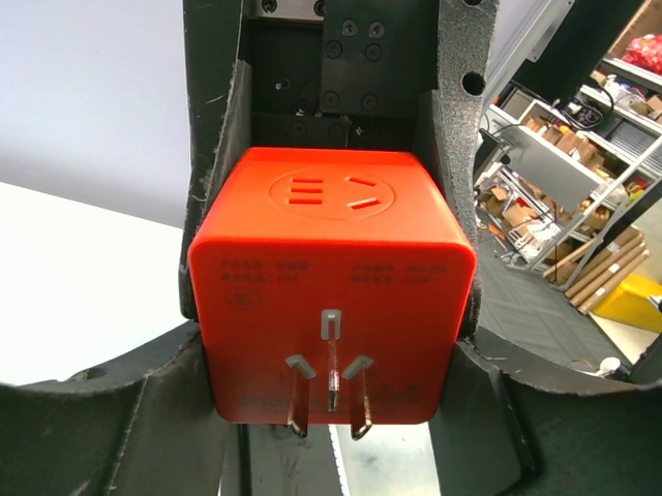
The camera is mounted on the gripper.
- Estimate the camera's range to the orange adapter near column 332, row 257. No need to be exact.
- 9 cm
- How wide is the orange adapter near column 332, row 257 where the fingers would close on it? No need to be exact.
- 6 cm
